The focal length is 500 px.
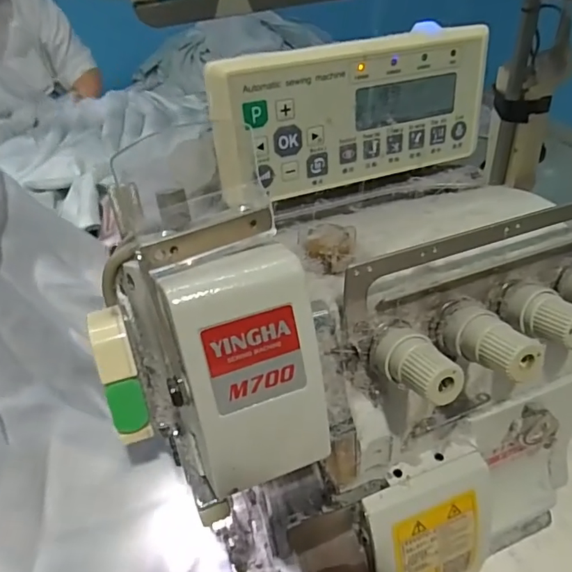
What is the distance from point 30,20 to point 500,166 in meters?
1.170

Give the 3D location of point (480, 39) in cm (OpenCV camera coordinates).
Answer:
(10.1, -12.8, 25.8)

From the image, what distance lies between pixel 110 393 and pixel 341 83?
17.6 cm

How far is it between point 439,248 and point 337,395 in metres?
0.072

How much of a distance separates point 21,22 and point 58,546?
4.392 ft

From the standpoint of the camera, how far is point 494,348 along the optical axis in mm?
191

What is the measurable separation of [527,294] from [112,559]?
0.206 metres

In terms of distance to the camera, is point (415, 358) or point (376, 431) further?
point (376, 431)

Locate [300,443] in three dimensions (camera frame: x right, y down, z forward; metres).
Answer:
(0.005, 0.059, 0.186)

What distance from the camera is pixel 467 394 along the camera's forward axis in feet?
0.807

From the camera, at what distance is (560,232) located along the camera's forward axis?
0.240m

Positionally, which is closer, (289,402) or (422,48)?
(289,402)

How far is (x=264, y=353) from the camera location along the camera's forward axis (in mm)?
169

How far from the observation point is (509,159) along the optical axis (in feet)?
1.912

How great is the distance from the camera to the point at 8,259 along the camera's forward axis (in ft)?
0.920

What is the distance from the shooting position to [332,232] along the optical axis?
8.83 inches

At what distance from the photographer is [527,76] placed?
1.695ft

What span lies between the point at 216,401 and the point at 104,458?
0.308 ft

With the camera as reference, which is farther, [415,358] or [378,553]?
[378,553]

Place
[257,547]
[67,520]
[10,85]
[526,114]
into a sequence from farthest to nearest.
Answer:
[10,85]
[526,114]
[257,547]
[67,520]

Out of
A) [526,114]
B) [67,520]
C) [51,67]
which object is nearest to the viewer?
[67,520]

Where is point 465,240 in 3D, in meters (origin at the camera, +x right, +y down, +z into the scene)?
(0.074, -0.019, 0.206)

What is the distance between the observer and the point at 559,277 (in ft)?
0.759
